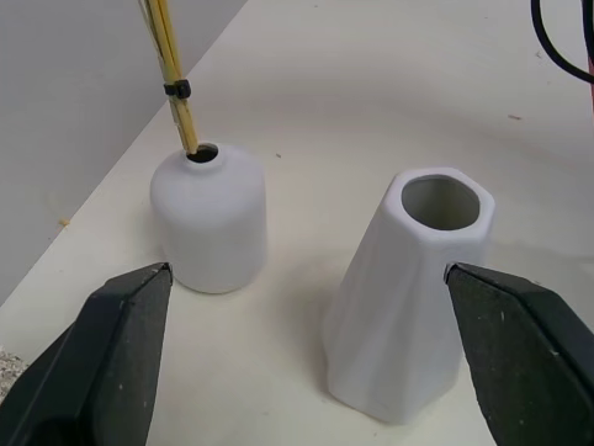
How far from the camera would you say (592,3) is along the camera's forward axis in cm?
31.2

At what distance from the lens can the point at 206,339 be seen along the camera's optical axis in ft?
0.983

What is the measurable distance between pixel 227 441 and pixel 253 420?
0.018 meters

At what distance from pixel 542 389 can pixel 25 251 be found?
1.172ft

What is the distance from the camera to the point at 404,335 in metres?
0.214

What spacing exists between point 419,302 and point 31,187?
288 millimetres

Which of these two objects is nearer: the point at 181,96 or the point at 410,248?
the point at 410,248

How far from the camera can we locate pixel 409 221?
184 mm

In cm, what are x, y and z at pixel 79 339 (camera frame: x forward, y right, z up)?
(6.6, -3.1, -1.7)

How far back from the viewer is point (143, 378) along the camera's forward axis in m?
0.078

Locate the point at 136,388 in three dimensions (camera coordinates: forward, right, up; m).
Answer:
(0.073, -0.025, -0.026)

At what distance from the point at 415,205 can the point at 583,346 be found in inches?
5.53

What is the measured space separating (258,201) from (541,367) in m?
0.229

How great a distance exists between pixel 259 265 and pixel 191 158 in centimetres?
9.3

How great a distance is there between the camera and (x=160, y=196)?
10.90 inches

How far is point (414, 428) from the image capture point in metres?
0.267

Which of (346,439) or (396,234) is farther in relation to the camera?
(346,439)

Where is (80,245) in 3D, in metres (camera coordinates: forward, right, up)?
(0.356, -0.164, -0.017)

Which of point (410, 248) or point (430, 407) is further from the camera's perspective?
point (430, 407)

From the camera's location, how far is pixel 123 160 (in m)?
0.418

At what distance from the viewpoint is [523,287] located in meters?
0.083

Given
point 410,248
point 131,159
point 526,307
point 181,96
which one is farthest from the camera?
point 131,159

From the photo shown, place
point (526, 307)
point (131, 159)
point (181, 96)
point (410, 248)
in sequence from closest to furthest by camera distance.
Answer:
point (526, 307) → point (410, 248) → point (181, 96) → point (131, 159)
